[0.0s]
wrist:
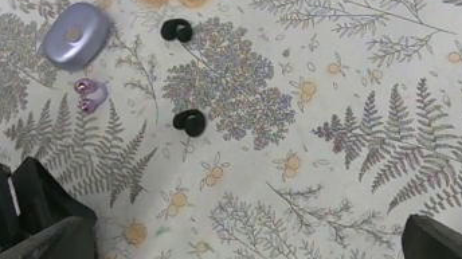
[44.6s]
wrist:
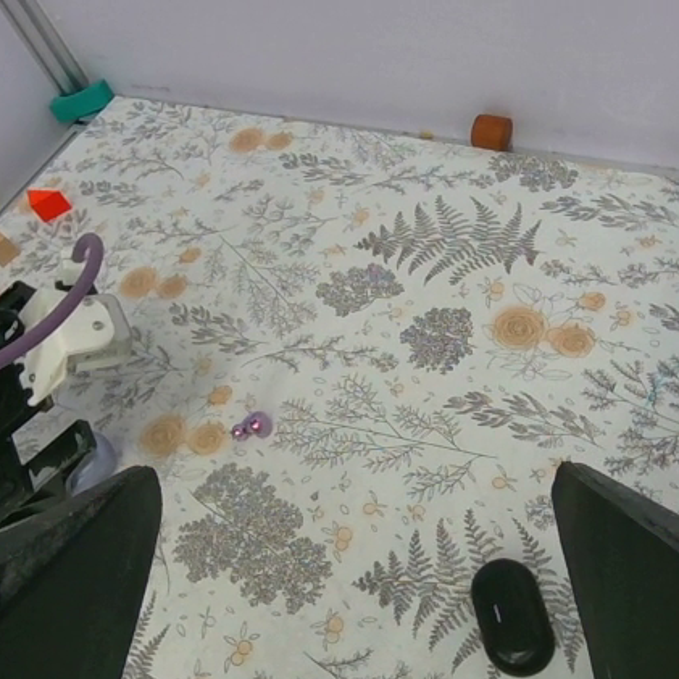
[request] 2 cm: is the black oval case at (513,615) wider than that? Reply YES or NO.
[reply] YES
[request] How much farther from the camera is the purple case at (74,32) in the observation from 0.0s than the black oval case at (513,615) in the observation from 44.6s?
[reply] 10.9 cm
